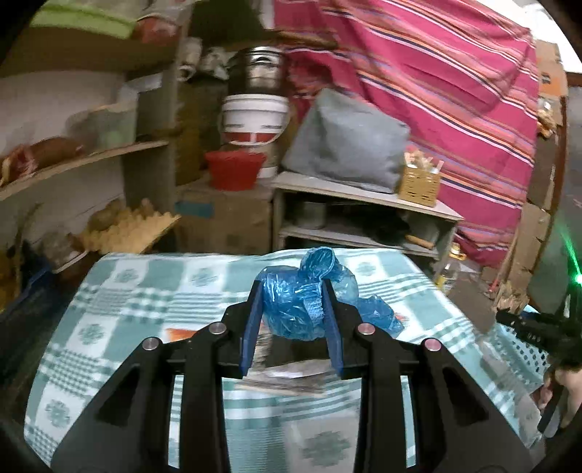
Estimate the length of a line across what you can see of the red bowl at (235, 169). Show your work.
Physical size ≈ 19.0 cm
Edges: (208, 171), (261, 169)
Apparent size = √((261 - 208)² + (171 - 169)²) = 53 px
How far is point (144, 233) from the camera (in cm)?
58.1
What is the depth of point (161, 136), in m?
0.591
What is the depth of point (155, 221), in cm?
66.1
